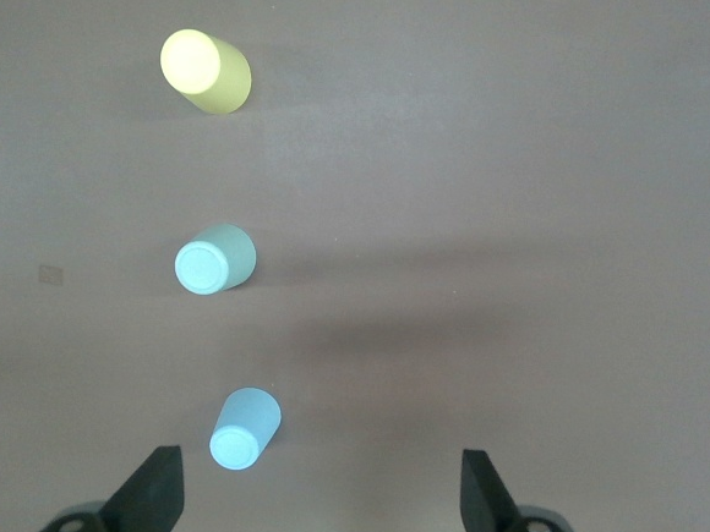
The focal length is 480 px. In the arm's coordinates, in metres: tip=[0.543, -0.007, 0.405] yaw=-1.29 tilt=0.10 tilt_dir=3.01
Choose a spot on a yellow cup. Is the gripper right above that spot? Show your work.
Yellow cup: pixel (203, 66)
Where the gripper would land: (359, 266)
Error right in the image ~ -0.139 m
Error up in the image ~ 0.204 m
Image right, in the arm's axes = (cos(yaw), sin(yaw)) = (cos(-1.29), sin(-1.29)) = (0.277, -0.961)
Image up, in the arm's axes = (-sin(yaw), cos(yaw)) = (0.961, 0.277)
Move = error right * image right + error up * image up = -0.139 * (0.277, -0.961) + 0.204 * (0.961, 0.277) = (0.158, 0.190) m
Goal = tip + move = (0.543, -0.007) + (0.158, 0.190) = (0.701, 0.183) m
Length of the move = sqrt(0.158**2 + 0.190**2) = 0.247 m
Lined up (within 0.02 m)? 0.247 >= 0.02, so no
